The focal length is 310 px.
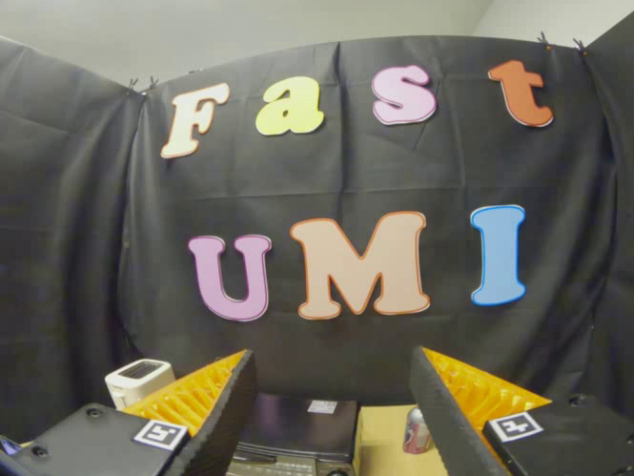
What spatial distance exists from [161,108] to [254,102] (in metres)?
0.485

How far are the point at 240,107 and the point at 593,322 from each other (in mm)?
1473

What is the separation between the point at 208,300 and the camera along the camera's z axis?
96.7 cm

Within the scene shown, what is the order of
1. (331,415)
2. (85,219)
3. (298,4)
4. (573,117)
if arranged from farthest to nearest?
(298,4), (85,219), (573,117), (331,415)

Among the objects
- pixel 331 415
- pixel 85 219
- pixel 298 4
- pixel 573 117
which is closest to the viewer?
pixel 331 415

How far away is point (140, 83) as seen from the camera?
49.38 inches

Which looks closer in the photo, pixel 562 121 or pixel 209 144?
pixel 562 121

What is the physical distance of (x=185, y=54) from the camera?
155.8 cm

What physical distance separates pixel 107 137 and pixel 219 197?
65.1cm

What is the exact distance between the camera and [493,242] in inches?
29.48

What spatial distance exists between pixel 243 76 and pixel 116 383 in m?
1.264

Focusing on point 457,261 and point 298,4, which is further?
point 298,4

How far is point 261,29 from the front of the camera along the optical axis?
151.0cm

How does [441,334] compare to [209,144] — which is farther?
[209,144]

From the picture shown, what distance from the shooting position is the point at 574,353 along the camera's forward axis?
0.671 metres

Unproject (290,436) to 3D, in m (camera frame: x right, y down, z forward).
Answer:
(-0.053, 0.397, 0.439)

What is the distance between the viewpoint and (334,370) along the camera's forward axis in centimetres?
84.9

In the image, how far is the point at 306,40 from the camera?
149.6 cm

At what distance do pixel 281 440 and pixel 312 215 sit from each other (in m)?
0.659

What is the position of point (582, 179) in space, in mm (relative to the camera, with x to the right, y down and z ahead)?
(792, -195, 670)

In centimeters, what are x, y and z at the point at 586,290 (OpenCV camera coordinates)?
(81.3, 19.3, 67.0)

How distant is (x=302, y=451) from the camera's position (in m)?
0.386

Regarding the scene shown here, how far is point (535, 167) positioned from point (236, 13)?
2.040 meters
